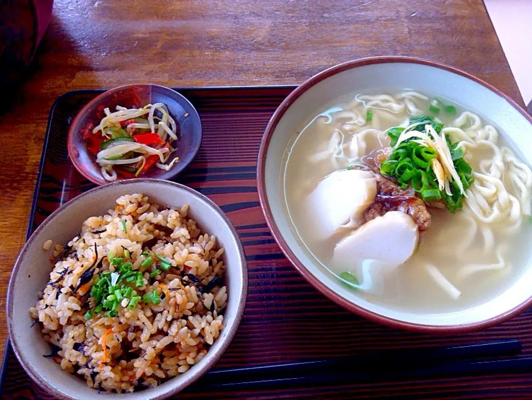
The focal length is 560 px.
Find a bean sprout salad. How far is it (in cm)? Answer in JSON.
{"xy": [135, 141], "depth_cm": 39.0}
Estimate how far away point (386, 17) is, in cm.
47.4
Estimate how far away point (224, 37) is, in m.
0.45
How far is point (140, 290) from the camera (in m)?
0.29
